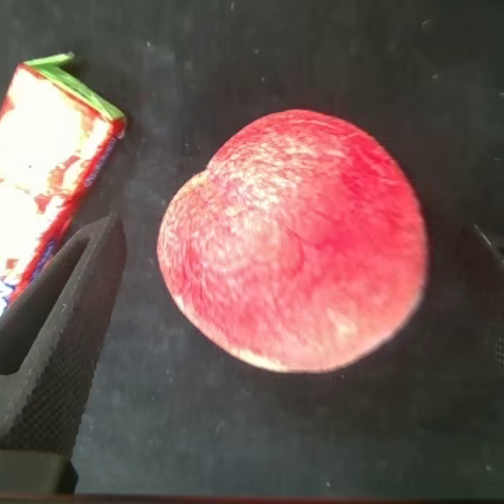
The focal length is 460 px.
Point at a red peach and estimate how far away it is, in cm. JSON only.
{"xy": [293, 240], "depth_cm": 9.1}
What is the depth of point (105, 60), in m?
0.138
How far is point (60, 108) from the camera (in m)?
0.128
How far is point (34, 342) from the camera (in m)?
0.087
